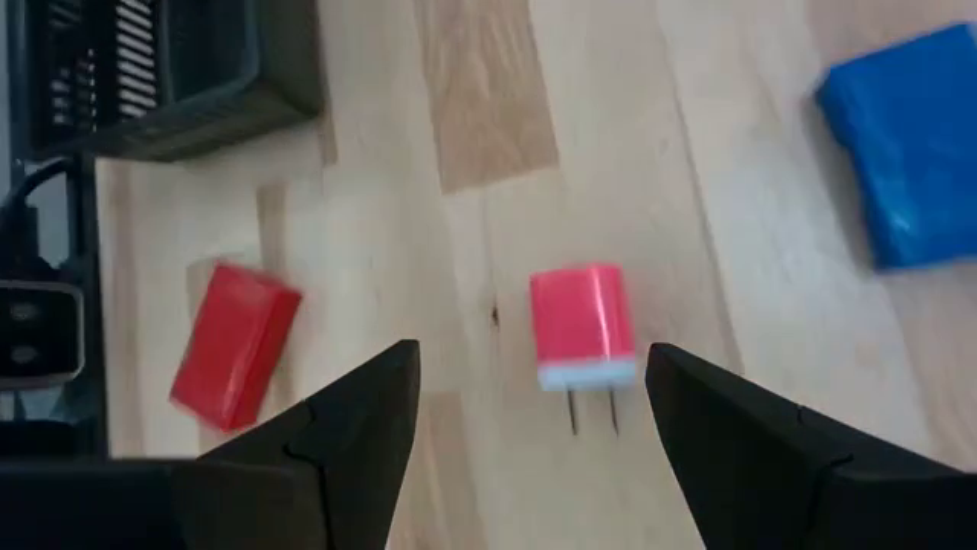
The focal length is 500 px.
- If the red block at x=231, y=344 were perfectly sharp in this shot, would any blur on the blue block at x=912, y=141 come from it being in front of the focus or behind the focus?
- in front of the focus
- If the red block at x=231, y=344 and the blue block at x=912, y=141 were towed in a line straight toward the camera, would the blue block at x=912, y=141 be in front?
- yes
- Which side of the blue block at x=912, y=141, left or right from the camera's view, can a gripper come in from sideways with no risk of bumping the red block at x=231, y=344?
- right
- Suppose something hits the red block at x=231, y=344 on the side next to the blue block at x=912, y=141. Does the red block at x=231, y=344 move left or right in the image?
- left
